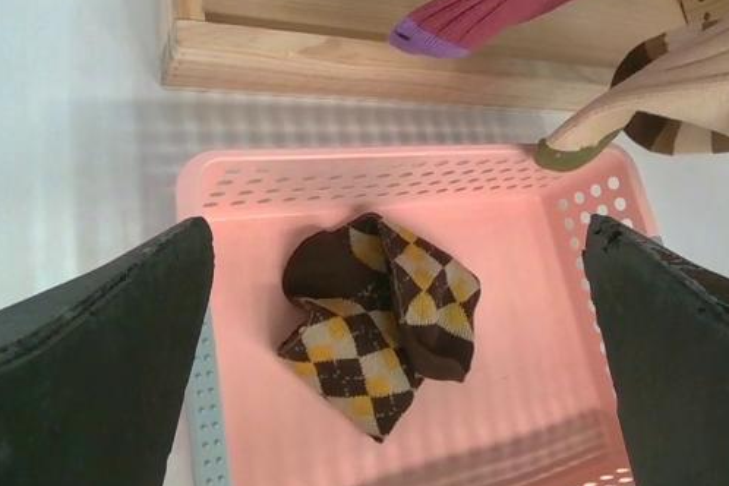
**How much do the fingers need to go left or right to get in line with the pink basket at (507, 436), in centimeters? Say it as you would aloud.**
Right seven centimetres

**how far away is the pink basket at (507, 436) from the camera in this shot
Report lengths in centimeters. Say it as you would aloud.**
Thirty-nine centimetres

